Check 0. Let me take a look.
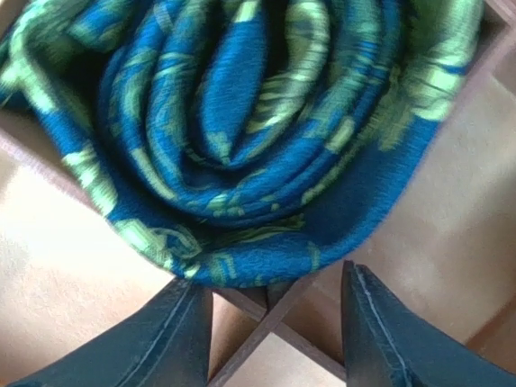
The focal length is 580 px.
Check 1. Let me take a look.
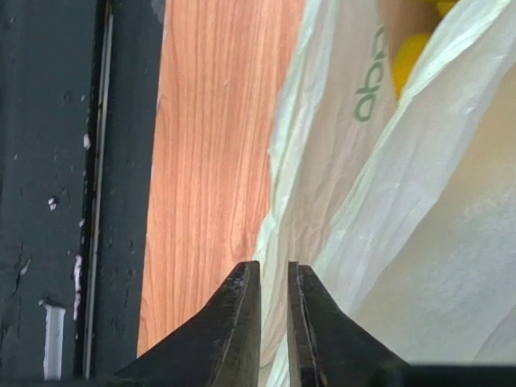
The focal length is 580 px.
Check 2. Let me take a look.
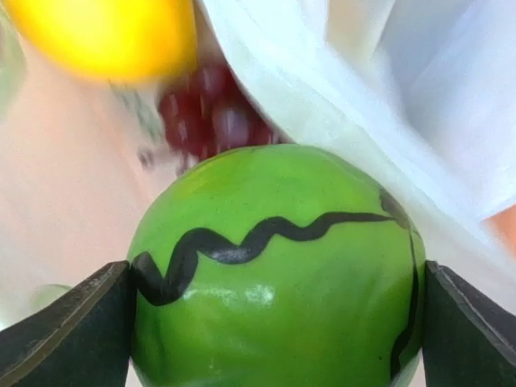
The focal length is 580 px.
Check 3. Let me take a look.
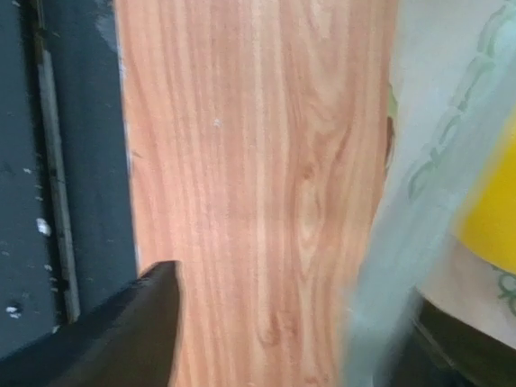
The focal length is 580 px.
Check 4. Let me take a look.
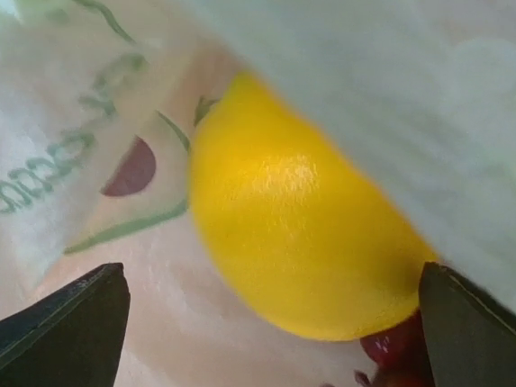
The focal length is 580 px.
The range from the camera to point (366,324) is 15.4 centimetres.
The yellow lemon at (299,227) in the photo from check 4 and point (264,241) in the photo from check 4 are 1.0 centimetres apart.
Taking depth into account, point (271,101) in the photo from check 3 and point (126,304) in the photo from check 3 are 13.4 centimetres apart.
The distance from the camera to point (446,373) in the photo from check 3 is 7.8 centimetres.
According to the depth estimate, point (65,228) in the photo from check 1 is 34.9 centimetres from the camera.
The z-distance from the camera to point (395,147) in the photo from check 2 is 19.1 centimetres.
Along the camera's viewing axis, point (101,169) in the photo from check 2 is 30.1 centimetres out.
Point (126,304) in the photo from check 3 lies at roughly 11.3 centimetres from the camera.
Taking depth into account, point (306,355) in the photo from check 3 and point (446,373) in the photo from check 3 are 17.8 centimetres apart.
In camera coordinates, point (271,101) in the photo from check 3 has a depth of 23.0 centimetres.
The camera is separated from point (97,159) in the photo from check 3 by 24.8 centimetres.
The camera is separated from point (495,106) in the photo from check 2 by 22.4 centimetres.
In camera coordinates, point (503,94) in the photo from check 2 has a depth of 22.3 centimetres.
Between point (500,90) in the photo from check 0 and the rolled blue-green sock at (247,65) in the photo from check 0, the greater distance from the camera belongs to point (500,90) in the photo from check 0.
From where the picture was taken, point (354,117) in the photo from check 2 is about 18.4 centimetres away.
